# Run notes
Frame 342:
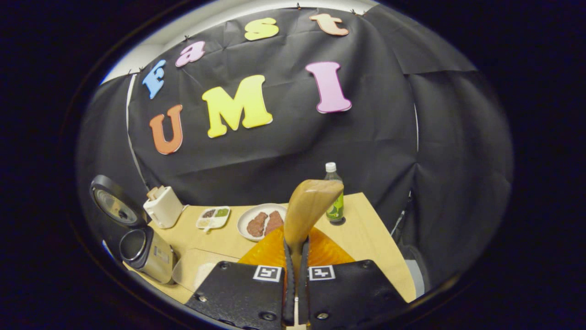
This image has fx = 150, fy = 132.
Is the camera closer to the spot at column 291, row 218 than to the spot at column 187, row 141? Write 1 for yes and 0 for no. 1
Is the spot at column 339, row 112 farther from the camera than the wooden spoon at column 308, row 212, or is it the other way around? spot at column 339, row 112
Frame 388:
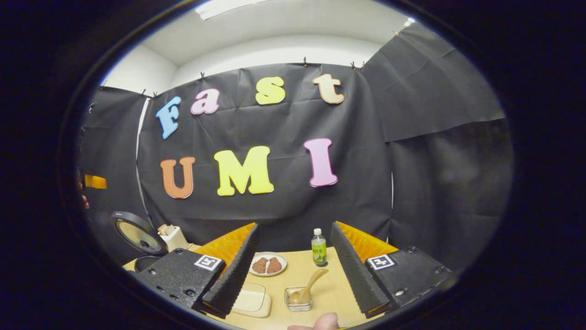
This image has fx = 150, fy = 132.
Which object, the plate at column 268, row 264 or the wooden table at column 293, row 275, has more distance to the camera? plate
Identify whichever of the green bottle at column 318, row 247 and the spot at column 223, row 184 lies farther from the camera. spot at column 223, row 184
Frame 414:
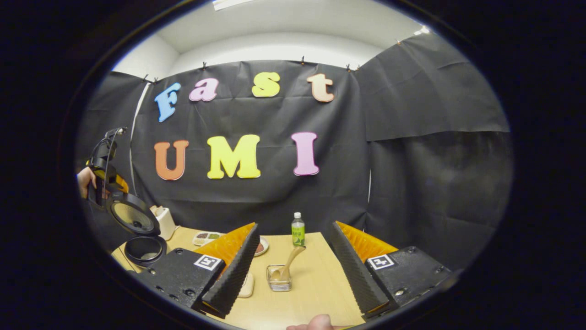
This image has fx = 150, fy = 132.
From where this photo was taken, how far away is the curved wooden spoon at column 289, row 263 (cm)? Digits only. 38.6
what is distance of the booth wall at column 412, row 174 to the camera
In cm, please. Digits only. 60.8
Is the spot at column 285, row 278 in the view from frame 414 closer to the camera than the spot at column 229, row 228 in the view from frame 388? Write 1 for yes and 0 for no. 1
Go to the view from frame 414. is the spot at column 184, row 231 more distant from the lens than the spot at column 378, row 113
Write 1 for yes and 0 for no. 0
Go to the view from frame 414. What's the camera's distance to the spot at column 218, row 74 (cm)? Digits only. 80.2
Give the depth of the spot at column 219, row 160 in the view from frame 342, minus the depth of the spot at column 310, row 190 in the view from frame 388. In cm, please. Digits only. -12.7
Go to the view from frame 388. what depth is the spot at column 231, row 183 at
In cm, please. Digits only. 83.1
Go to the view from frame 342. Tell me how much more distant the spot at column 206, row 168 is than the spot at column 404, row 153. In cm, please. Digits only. 10.7
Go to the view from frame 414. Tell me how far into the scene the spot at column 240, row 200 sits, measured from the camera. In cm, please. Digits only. 86.5
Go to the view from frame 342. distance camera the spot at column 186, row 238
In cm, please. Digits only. 42.7
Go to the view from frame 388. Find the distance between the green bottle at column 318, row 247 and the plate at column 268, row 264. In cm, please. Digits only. 27.2
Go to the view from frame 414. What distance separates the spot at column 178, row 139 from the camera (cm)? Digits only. 77.3
